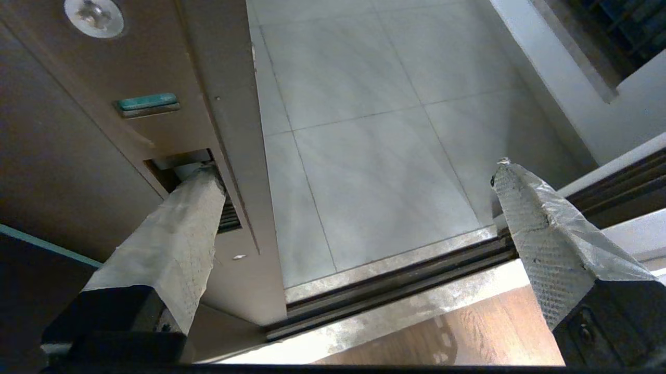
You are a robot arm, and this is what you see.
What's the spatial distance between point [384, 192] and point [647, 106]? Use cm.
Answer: 105.5 centimetres
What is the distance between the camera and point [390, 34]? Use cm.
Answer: 177.0 centimetres
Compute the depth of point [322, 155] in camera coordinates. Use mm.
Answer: 1448 millimetres
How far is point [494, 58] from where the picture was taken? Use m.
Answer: 1.763 metres
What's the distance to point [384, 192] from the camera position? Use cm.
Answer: 140.5 centimetres
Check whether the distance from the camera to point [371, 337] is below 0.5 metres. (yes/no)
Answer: no
